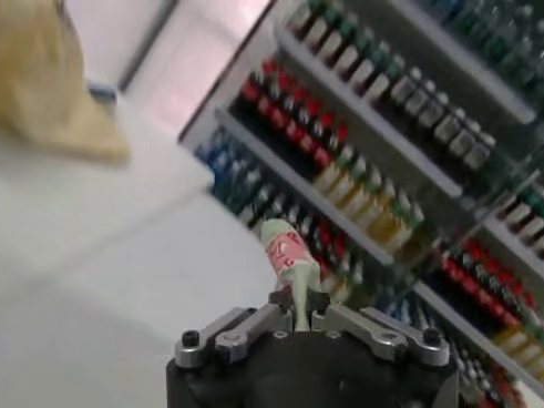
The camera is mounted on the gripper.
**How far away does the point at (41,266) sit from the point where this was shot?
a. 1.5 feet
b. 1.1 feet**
b

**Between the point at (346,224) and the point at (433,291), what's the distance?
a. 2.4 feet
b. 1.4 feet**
b

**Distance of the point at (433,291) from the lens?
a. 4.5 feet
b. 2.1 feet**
a

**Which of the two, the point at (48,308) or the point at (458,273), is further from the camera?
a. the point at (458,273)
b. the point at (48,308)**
a

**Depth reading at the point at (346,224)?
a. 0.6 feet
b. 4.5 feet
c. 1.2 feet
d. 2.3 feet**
b

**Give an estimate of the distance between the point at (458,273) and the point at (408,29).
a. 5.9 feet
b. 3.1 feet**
b

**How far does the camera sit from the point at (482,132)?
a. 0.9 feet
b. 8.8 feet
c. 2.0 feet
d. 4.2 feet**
d

